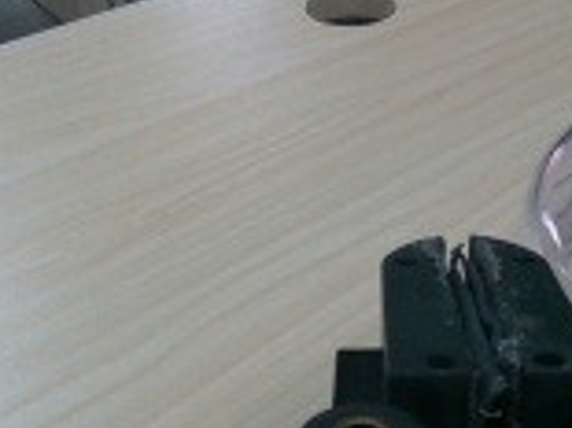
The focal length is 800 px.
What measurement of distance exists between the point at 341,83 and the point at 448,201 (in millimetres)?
100

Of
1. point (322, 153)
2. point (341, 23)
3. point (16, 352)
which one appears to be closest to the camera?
point (16, 352)

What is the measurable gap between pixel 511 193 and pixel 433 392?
23.7 centimetres

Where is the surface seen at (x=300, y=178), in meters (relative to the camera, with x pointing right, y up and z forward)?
(0.007, 0.014, 0.317)

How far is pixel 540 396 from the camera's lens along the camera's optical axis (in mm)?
74

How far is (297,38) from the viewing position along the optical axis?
412mm

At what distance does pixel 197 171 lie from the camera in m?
0.326

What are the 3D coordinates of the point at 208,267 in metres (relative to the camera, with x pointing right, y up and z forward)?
(-0.026, -0.019, 0.281)

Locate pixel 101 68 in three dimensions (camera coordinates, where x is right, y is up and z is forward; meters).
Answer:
(-0.085, 0.069, 0.398)

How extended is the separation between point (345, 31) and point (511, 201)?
0.521ft

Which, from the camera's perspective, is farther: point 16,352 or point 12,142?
point 12,142

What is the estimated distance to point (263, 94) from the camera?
37.0cm

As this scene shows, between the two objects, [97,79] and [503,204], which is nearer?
[503,204]

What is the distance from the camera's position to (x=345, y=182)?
12.36 inches

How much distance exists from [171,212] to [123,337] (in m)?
0.063

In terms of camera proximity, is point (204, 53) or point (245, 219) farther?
point (204, 53)

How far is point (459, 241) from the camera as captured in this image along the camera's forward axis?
28.1 cm

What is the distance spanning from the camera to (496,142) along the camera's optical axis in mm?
329

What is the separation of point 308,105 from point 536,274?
267 millimetres

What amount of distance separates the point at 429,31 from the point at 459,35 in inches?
0.62

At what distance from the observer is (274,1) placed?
44.7 centimetres

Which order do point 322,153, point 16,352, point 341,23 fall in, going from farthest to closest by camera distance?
point 341,23 → point 322,153 → point 16,352

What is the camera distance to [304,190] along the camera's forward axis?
311mm
